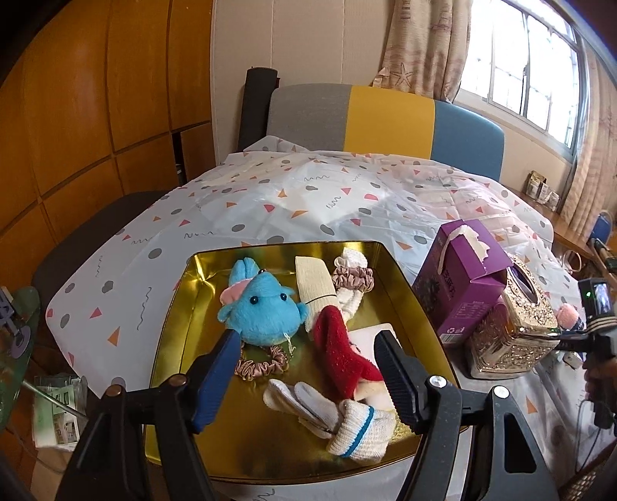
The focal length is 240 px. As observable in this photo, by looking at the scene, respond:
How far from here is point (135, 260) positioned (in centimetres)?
37.8

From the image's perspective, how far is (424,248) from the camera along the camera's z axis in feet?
1.398

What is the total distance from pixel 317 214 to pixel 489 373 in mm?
413

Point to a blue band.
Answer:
[360,433]

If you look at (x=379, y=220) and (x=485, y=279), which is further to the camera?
(x=379, y=220)

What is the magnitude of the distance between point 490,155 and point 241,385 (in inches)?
47.79

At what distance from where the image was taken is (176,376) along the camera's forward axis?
0.236 ft

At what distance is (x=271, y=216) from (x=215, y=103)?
1.256 metres

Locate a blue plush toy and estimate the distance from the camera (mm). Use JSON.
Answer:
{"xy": [262, 308], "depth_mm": 216}

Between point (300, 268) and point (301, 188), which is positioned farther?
point (301, 188)

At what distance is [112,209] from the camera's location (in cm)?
59.1

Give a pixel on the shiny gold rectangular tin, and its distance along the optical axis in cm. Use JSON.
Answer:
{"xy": [176, 308], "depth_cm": 24.2}

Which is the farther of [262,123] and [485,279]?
[262,123]

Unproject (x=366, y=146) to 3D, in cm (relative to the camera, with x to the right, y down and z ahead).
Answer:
(25.7, -52.3, 89.0)

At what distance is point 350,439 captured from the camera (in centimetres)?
14.5

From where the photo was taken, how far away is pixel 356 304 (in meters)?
0.277

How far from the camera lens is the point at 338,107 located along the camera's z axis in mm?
849

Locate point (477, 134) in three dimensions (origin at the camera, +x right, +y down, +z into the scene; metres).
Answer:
(0.756, -0.596, 0.718)

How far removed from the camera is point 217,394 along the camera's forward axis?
0.256 feet

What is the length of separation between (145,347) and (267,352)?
0.166 metres
